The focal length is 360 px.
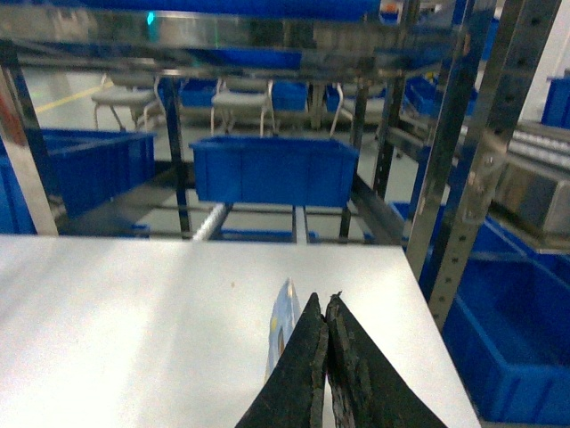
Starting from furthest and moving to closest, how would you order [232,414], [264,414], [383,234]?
[383,234] > [232,414] > [264,414]

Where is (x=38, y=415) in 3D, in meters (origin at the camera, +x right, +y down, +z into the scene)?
(-0.249, 0.192, 0.348)

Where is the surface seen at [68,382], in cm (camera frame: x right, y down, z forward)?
(-24.0, 17.5, 37.8)

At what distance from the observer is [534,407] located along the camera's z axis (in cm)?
70.3

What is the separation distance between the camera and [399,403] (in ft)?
0.208

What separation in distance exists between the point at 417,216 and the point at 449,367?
10.25 inches

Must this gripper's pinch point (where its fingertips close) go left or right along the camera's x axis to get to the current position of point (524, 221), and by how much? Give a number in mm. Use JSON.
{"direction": "right", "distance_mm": 338}

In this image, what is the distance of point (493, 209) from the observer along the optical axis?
1.972ft

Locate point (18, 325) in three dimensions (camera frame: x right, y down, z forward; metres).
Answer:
(-0.347, 0.134, 0.449)

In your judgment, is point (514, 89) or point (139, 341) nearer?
point (139, 341)

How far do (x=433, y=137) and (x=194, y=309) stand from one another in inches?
16.88

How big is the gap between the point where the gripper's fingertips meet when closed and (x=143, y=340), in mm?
399

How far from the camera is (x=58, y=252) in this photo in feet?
1.911

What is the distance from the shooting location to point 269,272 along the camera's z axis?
550 millimetres

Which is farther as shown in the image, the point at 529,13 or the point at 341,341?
the point at 529,13

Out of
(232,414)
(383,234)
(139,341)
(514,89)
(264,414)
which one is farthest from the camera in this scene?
(383,234)

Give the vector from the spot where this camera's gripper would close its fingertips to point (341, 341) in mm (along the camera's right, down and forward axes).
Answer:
(2, 4, -23)

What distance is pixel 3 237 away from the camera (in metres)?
0.613

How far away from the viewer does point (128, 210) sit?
0.936 metres

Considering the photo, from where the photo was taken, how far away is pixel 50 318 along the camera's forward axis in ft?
1.506

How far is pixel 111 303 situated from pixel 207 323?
144mm

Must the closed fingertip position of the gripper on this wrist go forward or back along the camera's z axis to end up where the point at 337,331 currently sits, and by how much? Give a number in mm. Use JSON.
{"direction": "back", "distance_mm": 19}

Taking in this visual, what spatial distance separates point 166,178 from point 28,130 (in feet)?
2.166

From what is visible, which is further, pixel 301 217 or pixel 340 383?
pixel 301 217

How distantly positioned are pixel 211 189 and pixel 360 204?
449mm

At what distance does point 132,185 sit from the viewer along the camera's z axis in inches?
45.57

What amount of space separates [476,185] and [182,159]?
3.388 feet
